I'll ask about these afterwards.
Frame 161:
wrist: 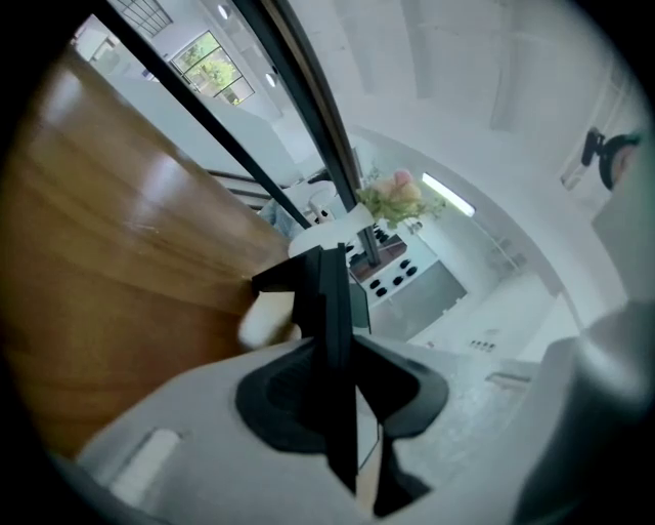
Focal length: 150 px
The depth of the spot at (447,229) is 281.0 cm.
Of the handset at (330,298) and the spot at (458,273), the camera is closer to the handset at (330,298).
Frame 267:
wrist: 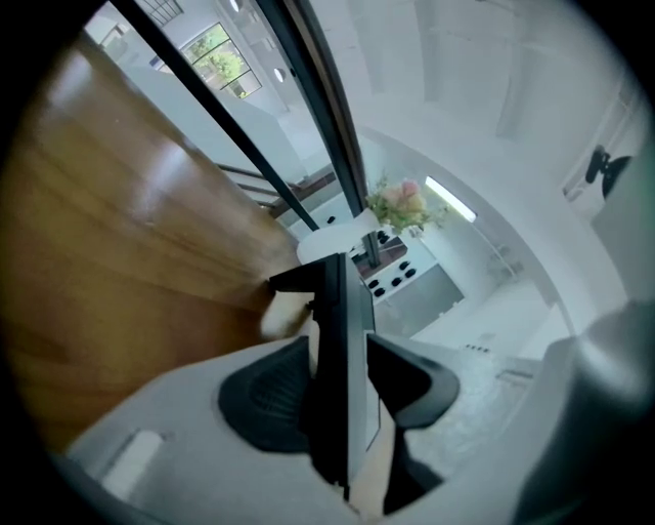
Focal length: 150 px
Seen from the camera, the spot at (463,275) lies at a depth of 254.5 cm.
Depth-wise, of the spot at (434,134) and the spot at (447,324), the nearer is the spot at (434,134).
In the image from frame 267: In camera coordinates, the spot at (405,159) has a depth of 179.9 cm.
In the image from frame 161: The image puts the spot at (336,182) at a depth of 47.5 cm.
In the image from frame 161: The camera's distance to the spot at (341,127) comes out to 30.9 cm.
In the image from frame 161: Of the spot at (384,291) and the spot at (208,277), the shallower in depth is the spot at (208,277).
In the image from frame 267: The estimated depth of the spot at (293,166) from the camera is 181.8 cm.
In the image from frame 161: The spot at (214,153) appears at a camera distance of 108.9 cm.
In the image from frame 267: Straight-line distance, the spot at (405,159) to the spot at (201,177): 239.6 cm.
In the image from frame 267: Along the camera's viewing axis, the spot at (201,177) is 15.0 cm out.
